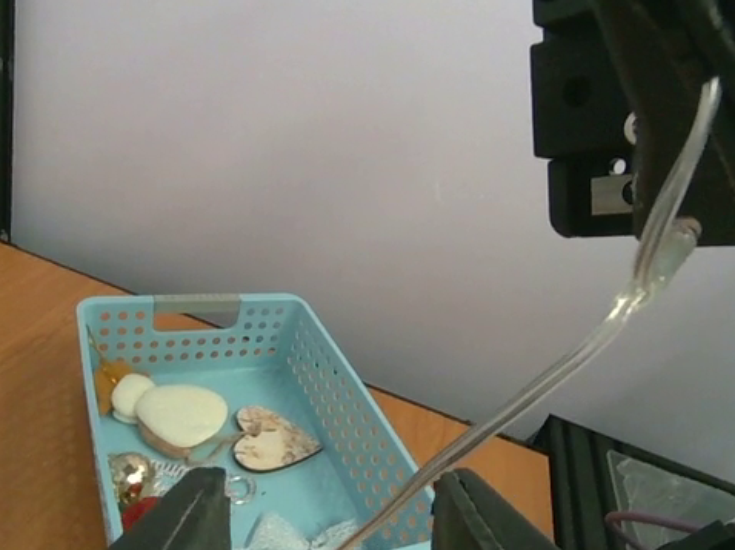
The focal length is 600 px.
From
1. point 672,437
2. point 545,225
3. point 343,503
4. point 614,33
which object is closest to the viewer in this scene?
point 614,33

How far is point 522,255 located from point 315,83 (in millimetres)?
271

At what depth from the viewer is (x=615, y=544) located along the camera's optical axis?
0.54m

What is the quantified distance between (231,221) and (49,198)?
0.25 meters

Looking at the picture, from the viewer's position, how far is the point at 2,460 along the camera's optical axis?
1.393 ft

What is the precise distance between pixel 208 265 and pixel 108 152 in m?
0.17

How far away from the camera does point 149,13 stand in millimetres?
613

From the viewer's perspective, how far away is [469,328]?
668 millimetres

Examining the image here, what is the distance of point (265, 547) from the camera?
0.42 m

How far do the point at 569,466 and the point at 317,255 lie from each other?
0.34 meters

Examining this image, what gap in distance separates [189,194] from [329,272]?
185mm

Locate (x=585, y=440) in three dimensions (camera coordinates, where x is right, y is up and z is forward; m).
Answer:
(0.237, -0.181, 0.668)

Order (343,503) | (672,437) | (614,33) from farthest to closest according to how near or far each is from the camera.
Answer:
(672,437) → (343,503) → (614,33)

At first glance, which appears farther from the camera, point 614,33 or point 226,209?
point 226,209

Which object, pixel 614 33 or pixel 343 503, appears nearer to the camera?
pixel 614 33

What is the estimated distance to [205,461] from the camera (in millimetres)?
477

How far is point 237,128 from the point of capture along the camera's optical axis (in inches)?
25.18

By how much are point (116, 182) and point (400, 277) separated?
13.96 inches

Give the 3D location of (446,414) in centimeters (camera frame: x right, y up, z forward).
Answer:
(9.2, -16.4, 71.3)

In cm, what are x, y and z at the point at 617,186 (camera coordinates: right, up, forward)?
(5.7, 2.0, 14.2)

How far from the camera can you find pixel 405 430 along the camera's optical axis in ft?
1.96

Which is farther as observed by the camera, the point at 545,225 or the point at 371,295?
the point at 371,295

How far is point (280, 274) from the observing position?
0.69 metres
